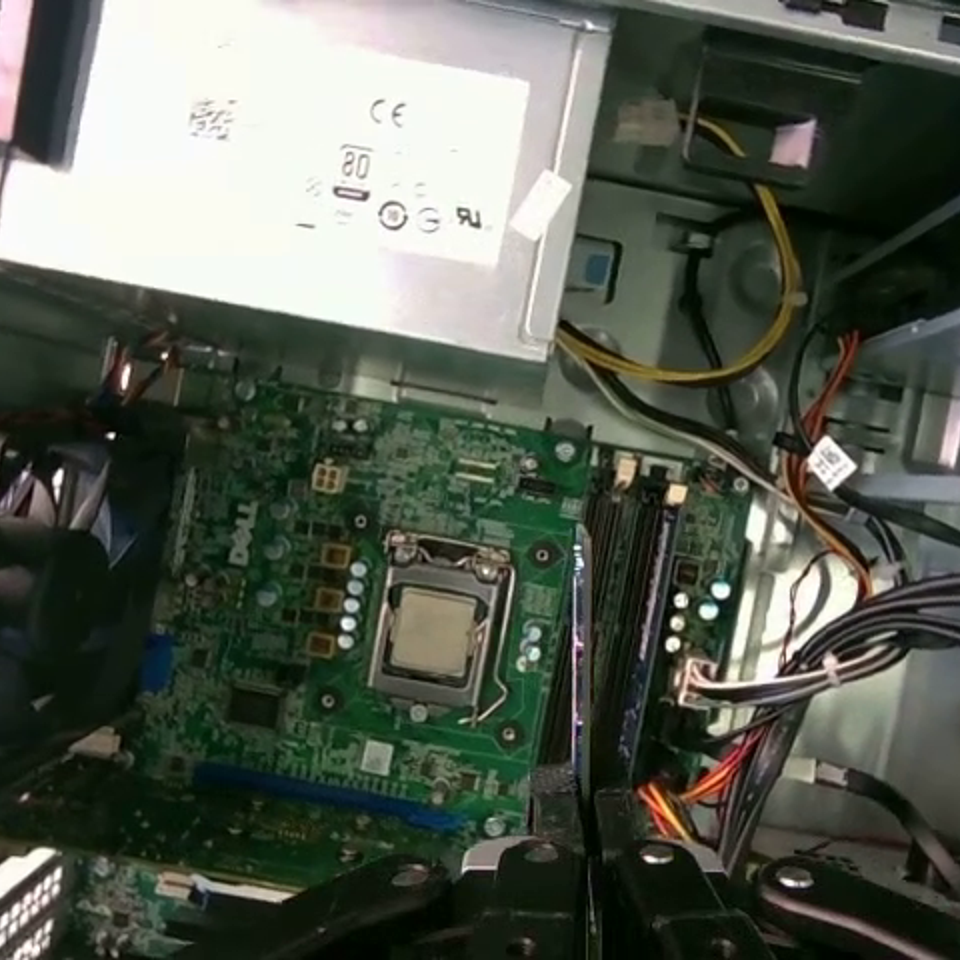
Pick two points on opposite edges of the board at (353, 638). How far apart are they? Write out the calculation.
Physical size: about 16.2 cm
Edge pixels: (323, 802), (396, 407)
Size in pixels = sqrt((396 - 323)^2 + (802 - 407)^2) = 402 px
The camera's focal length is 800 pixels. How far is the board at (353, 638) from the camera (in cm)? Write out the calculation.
Depth = focal length * physical size / size in pixels = 800 * 16.2 / 402 = 32.2 cm
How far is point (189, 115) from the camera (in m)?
0.18
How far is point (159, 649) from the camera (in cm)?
31.8
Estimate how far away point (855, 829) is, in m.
0.34
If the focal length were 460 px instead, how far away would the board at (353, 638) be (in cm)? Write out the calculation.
Depth = focal length * physical size / size in pixels = 460 * 16.2 / 402 = 18.5 cm
